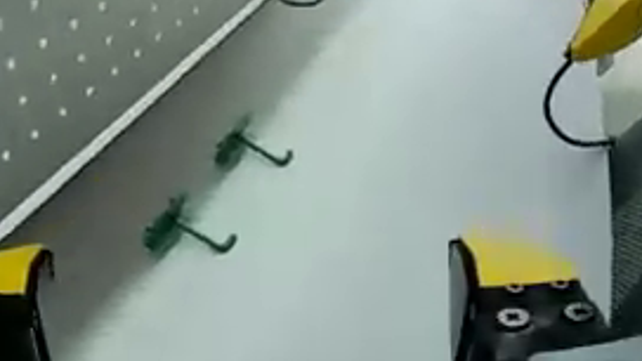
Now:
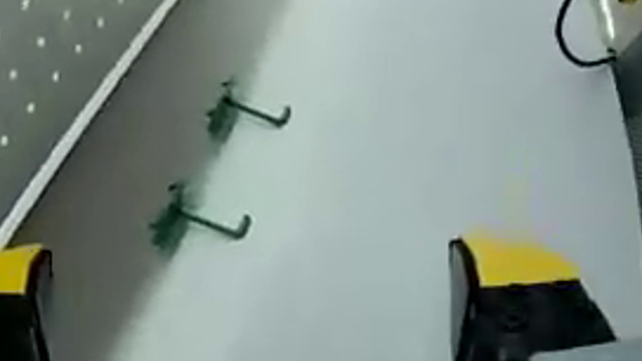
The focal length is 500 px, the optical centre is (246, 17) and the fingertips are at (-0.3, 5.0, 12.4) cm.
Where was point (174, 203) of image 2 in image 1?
[171, 212]
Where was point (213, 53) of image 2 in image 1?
[234, 96]
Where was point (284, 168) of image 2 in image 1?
[280, 201]
